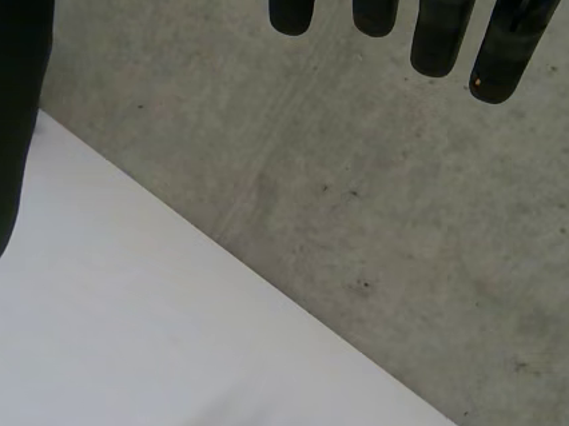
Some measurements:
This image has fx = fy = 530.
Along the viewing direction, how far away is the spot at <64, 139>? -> 78.7 cm
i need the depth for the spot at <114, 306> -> 48.0 cm
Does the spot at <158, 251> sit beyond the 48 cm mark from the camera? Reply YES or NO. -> YES
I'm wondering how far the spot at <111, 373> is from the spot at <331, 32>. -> 48.6 cm
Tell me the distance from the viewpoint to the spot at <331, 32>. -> 67.2 cm
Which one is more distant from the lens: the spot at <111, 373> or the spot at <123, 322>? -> The spot at <123, 322>
